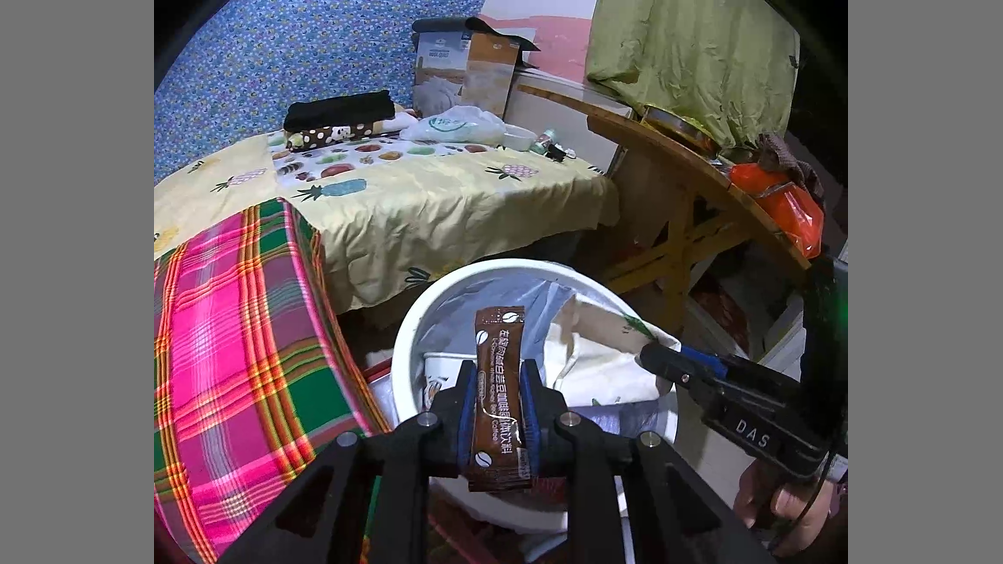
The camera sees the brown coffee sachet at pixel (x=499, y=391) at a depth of 11 centimetres.
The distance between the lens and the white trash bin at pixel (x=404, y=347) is 17 centimetres.
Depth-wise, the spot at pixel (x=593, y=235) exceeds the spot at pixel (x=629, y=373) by 95 centimetres.
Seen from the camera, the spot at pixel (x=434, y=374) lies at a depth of 20 centimetres.
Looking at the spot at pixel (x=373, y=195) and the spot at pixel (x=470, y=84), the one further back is the spot at pixel (x=470, y=84).
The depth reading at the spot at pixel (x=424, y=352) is 21 centimetres.
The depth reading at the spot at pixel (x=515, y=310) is 14 centimetres.
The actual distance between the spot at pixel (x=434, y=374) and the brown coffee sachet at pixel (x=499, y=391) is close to 10 centimetres.
